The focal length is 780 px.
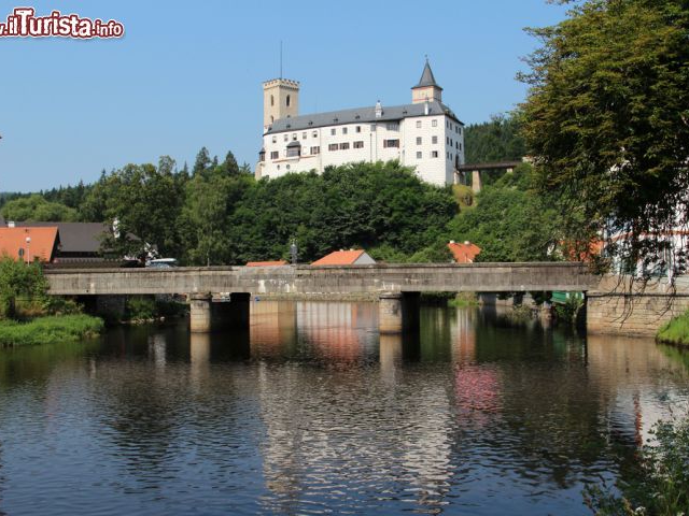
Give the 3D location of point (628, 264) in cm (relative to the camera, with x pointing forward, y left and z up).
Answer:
(2113, -775, -19)

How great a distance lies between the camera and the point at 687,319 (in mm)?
48259

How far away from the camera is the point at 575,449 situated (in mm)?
23498

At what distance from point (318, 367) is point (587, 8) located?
24.8 metres

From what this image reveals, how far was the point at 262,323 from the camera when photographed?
247 feet

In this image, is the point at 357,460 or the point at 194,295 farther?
the point at 194,295

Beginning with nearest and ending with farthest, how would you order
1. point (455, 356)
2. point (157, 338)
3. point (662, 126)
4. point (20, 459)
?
point (662, 126) → point (20, 459) → point (455, 356) → point (157, 338)

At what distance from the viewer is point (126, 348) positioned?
51633mm

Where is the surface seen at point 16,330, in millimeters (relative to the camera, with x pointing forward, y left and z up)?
(51402, 21648, -4801)

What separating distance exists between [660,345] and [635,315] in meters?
5.68

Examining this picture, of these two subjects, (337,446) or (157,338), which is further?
(157,338)

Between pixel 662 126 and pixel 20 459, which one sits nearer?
pixel 662 126

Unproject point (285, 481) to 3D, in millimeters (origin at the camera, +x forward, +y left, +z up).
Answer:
(21105, 1594, -6073)

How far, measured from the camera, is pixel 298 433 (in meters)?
26.3

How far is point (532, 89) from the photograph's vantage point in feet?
81.7

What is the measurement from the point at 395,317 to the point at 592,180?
1431 inches

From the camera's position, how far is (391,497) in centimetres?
1966

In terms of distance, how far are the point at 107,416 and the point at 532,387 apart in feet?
59.2

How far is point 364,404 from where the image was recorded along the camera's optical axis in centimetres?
3123

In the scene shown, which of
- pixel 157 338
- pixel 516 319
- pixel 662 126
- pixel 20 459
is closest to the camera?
pixel 662 126

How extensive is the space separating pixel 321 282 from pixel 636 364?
2599 cm

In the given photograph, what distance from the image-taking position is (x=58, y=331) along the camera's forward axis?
55.2 metres

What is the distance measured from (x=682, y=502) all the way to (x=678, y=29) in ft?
38.9
